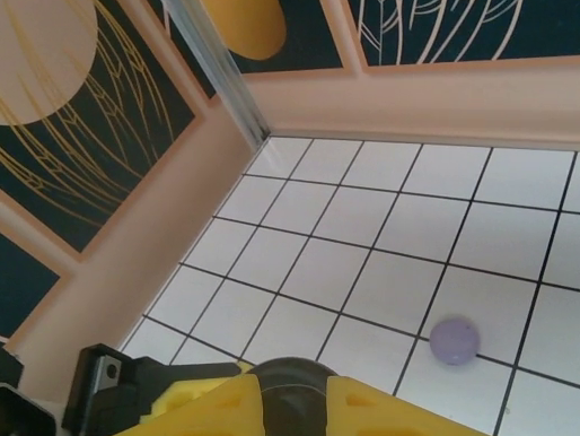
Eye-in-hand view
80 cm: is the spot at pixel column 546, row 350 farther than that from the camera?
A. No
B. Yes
A. No
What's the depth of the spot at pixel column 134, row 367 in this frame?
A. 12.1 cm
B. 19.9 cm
B. 19.9 cm
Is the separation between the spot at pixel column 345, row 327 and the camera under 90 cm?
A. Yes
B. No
A. Yes
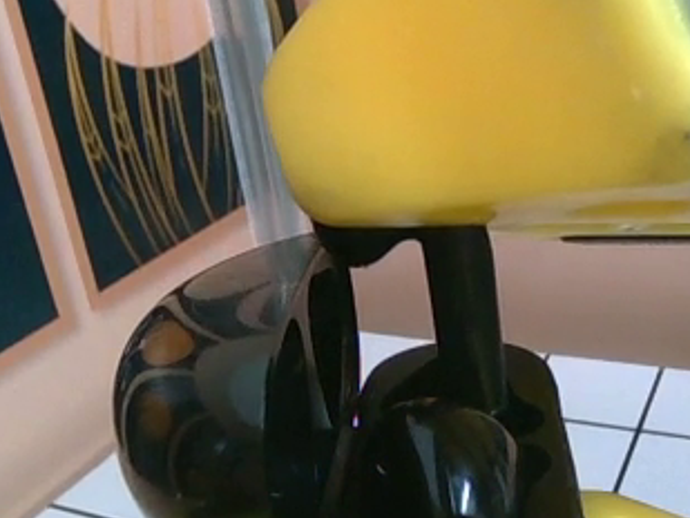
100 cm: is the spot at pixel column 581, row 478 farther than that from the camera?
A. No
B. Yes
A. No
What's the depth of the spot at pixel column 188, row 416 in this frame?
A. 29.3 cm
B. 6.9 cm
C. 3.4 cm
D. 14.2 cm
B. 6.9 cm
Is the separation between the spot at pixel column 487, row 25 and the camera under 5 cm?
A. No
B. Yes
A. No
